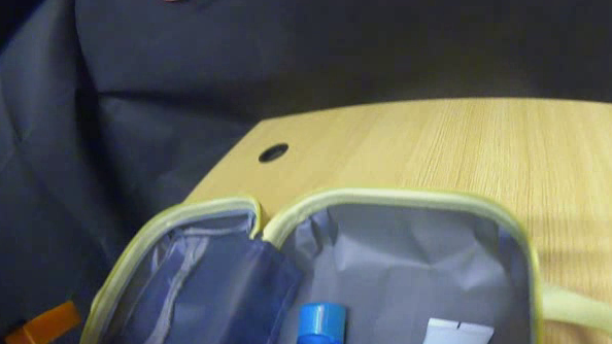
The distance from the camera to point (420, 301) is 8.7 inches.
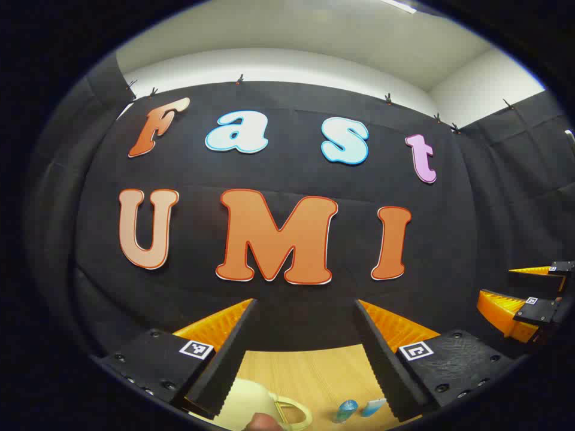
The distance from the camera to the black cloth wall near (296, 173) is 24.7 inches.
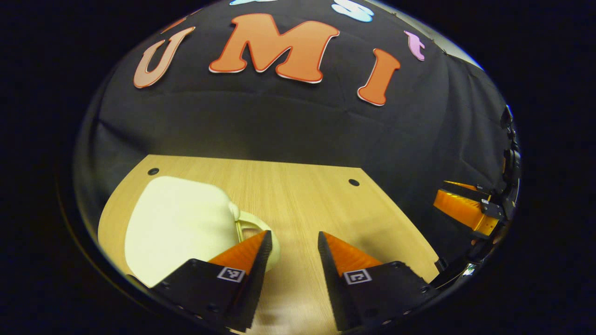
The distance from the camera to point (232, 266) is 2.8 inches.
